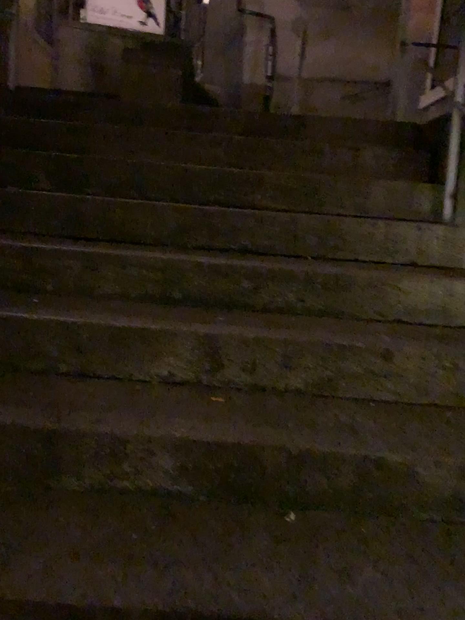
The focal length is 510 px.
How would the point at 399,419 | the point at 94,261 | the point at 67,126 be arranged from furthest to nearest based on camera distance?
the point at 67,126 → the point at 94,261 → the point at 399,419

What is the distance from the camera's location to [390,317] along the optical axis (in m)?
1.71

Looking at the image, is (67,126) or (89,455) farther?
(67,126)

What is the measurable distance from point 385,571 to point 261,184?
167 cm

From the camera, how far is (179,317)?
1570 mm

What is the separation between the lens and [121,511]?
1.13 meters

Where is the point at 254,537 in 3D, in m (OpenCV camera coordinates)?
(0.05, 0.50, 1.09)

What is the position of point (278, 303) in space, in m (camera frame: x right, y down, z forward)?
(0.16, 0.00, 1.72)

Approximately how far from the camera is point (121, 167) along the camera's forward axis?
93.0 inches

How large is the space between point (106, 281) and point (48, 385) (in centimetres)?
46

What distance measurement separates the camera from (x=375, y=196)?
2340 mm

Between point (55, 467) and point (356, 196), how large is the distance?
1734 mm

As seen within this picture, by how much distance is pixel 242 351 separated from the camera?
4.80 feet

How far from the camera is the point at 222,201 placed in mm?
2178

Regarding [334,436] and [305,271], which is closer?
[334,436]

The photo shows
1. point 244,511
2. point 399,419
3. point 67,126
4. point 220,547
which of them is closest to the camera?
point 220,547

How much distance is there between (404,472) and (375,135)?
7.16 feet

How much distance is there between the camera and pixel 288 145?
2645 millimetres

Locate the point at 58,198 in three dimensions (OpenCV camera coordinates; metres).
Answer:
(-0.72, -0.43, 2.13)

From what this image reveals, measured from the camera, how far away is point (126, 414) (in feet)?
4.10

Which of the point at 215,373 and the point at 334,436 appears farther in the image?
the point at 215,373

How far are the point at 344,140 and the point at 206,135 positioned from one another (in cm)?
76

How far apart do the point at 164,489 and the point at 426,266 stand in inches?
50.6
